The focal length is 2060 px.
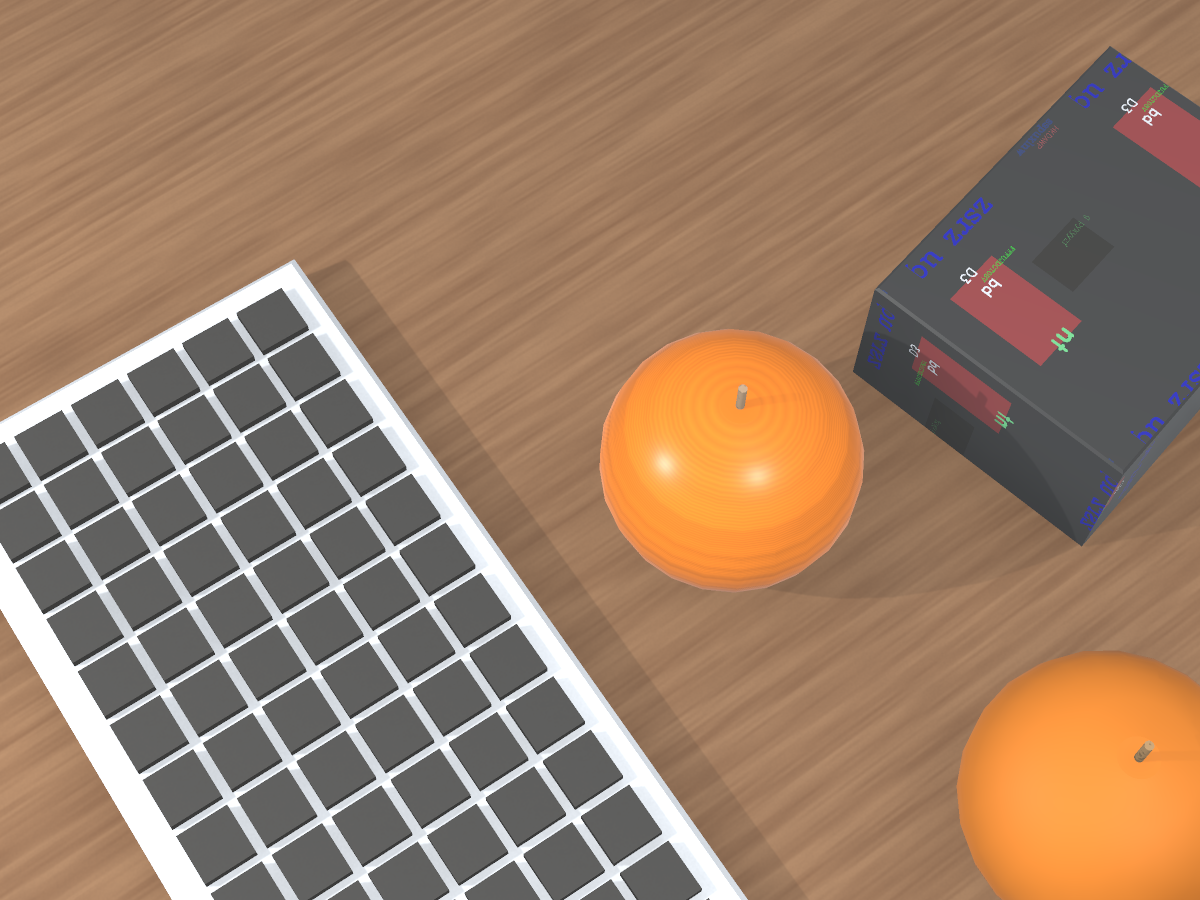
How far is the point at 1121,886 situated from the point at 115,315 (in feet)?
1.145

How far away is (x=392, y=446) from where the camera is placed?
2.016 feet

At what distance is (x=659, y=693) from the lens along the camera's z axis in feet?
1.969

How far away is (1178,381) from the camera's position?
58.6 cm

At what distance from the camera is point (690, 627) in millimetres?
609

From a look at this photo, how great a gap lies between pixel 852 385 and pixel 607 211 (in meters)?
0.099

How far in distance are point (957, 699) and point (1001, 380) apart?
9.4 centimetres

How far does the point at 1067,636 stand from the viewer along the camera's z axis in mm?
609

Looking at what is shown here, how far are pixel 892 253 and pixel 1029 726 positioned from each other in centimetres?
19.0

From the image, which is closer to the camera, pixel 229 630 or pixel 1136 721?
pixel 1136 721

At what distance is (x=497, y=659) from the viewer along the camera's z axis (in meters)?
0.586

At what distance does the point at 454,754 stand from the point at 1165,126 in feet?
0.931

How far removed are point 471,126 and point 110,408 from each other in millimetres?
155

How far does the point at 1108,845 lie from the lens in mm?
515

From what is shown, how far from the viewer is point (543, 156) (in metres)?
0.679

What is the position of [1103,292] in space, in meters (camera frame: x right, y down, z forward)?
(0.146, -0.046, 0.599)

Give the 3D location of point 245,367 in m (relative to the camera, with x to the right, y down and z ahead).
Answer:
(-0.108, -0.025, 0.629)

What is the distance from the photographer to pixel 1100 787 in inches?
20.36

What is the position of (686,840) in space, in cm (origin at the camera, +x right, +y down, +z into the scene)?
(2.4, 10.7, 56.7)

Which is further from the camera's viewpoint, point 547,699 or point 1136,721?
point 547,699
